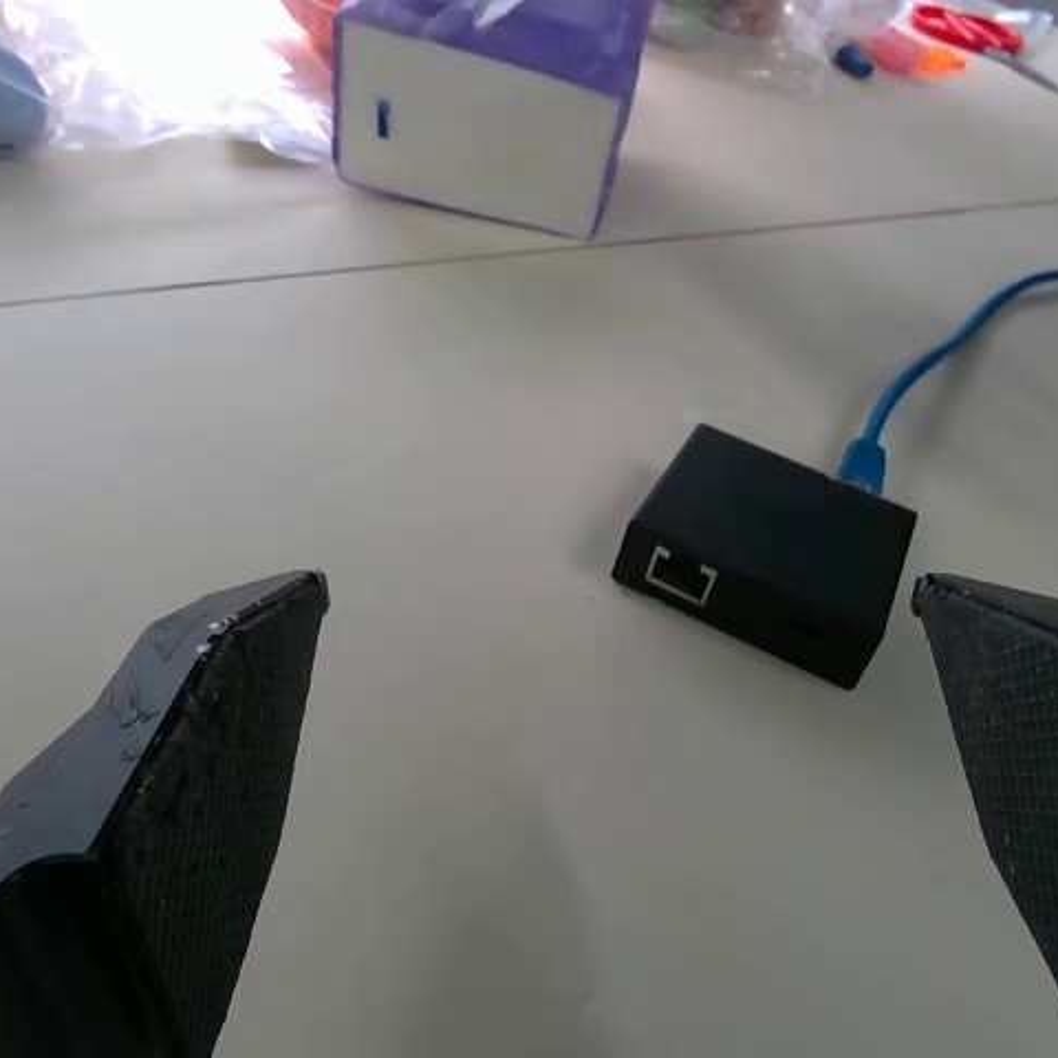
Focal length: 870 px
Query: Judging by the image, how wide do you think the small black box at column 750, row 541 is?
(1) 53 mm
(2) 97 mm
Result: 1
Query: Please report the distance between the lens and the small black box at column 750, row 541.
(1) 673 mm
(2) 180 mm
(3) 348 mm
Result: 2
